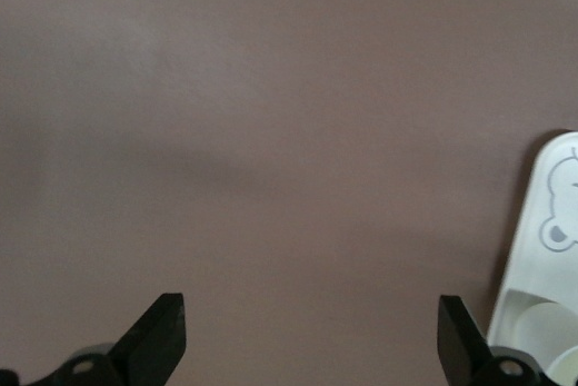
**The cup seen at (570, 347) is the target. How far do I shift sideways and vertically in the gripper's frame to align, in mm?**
Right 169 millimetres and down 80 millimetres.

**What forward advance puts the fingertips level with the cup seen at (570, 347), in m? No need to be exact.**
About 0.12 metres.

